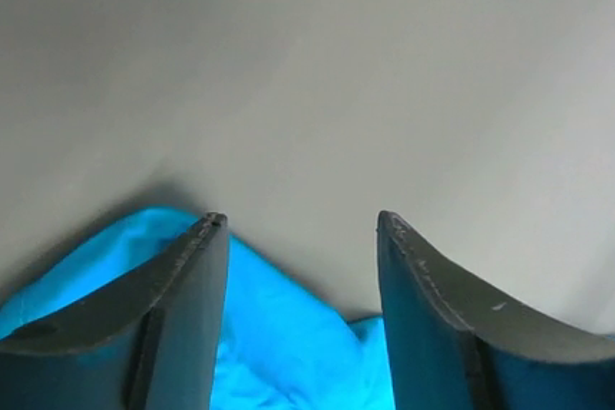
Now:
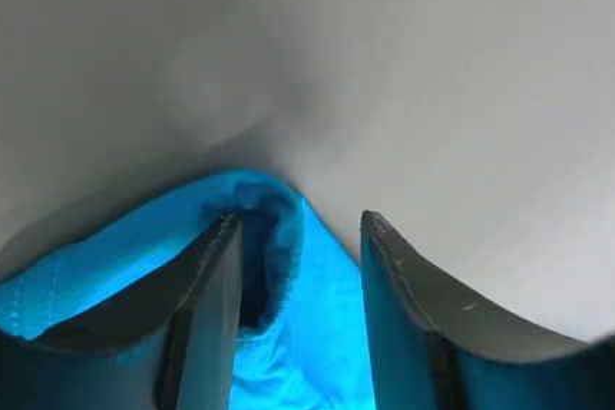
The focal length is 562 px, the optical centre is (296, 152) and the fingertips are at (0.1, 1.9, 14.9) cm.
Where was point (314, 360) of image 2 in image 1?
[265, 358]
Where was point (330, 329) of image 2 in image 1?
[272, 330]
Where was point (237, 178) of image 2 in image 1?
[156, 214]
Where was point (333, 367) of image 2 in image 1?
[286, 365]
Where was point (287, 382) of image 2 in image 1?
[233, 375]
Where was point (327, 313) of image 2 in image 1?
[264, 316]
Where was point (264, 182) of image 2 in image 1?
[182, 215]
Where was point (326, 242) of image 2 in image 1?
[247, 258]
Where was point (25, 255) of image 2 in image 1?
out of view
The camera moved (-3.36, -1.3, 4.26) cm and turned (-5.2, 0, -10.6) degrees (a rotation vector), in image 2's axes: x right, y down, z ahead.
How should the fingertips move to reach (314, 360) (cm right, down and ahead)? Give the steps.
Match in image 1: (265, 358)
Lens distortion: small
Without the rotation = (265, 358) rotated by (5.2, 0, 10.6) degrees = (234, 293)
Parallax in x = 234 − 314 = -80 px
Pixels from centre = 234 − 296 = -62 px
Depth = (focal length × move right − pixels from centre × move ahead) ÷ parallax = (562 × (-3.36) − (-62) × 4.26) ÷ (-80) = (-1888.32 − (-264.12)) ÷ (-80) = -1624.2 ÷ (-80) = 20.3 cm
Right of the camera = (x − centre x) × depth ÷ focal length = (314 − 296) × 20.3 ÷ 562 = 0.7 cm
Down from the camera = (y − centre y) × depth ÷ focal length = (360 − 152) × 20.3 ÷ 562 = 7.5 cm
From the fingertips = (right, down, depth) − fingertips = (0.7, 7.5, 20.3) − (0.1, 1.9, 14.9) = (0.6, 5.6, 5.4) cm
Is that point where the fingertips would close? no
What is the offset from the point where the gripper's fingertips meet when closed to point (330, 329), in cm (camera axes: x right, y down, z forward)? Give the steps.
Match in image 1: (272, 330)
Lens distortion: small
Without the rotation = (272, 330) rotated by (5.2, 0, 10.6) degrees = (246, 268)
Parallax in x = 246 − 330 = -84 px
Pixels from centre = 246 − 296 = -50 px
Depth = (focal length × move right − pixels from centre × move ahead) ÷ parallax = (562 × (-3.36) − (-50) × 4.26) ÷ (-84) = (-1888.32 − (-213)) ÷ (-84) = -1675.32 ÷ (-84) = 19.9 cm
Right of the camera = (x − centre x) × depth ÷ focal length = (330 − 296) × 19.9 ÷ 562 = 1.2 cm
Down from the camera = (y − centre y) × depth ÷ focal length = (329 − 152) × 19.9 ÷ 562 = 6.3 cm
From the fingertips = (right, down, depth) − fingertips = (1.2, 6.3, 19.9) − (0.1, 1.9, 14.9) = (1.1, 4.4, 5.0) cm
Is that point where the fingertips would close? no
